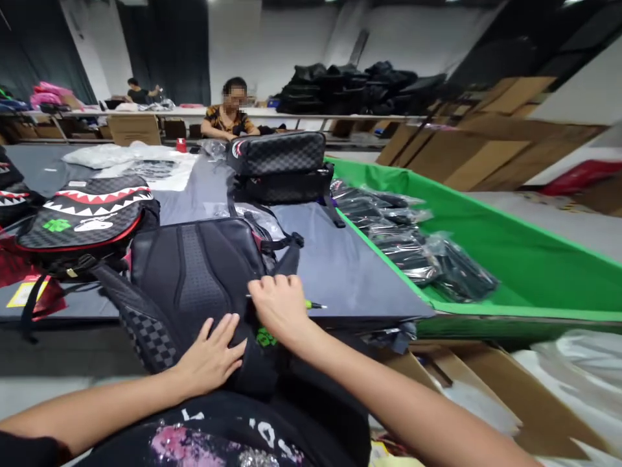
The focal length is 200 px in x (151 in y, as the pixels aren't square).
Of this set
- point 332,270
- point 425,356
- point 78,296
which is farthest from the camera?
point 425,356

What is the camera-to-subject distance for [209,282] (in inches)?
15.38

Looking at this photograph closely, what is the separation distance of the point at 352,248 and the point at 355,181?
1.710 meters

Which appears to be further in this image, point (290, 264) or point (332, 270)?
point (332, 270)

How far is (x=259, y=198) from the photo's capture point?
83.0 centimetres

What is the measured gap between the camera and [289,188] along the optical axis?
35.65 inches

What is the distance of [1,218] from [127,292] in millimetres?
703

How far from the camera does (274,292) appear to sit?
326mm

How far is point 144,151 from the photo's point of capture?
1091 mm

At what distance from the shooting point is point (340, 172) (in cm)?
234.8

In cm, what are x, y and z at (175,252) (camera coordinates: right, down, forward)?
(-28.2, 5.8, 38.1)

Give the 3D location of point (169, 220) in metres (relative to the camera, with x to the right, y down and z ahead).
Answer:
(-0.503, -0.067, 0.644)

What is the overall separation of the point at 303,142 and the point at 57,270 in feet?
2.893

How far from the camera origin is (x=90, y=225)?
0.372 metres

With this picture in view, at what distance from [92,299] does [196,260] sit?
11.86 inches

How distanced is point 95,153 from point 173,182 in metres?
0.651

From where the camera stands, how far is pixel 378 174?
2380mm

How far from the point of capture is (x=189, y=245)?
40.1cm

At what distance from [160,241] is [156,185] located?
2.292 ft

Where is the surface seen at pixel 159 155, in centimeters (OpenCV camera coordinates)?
(-98.1, -74.1, 114.7)

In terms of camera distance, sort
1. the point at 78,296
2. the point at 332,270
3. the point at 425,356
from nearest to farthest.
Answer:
1. the point at 78,296
2. the point at 332,270
3. the point at 425,356

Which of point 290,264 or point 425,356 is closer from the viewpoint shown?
point 290,264

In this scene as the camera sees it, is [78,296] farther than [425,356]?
No
